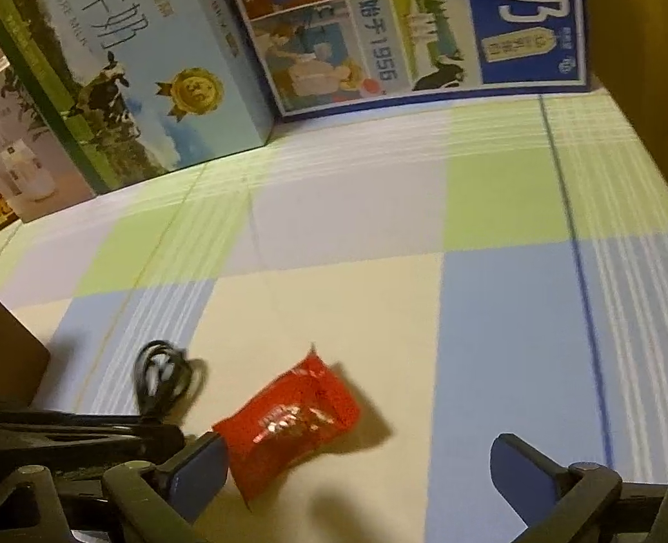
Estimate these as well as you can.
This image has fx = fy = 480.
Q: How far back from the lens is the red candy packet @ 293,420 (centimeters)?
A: Approximately 19.4 cm.
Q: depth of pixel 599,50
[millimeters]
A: Estimated at 413 mm.
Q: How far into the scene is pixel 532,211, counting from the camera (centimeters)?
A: 27.2 cm, roughly.
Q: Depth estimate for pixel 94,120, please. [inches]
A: 15.9 in, roughly.
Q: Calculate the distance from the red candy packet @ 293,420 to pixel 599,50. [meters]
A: Roughly 0.474 m.
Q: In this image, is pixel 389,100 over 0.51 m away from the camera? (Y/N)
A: N
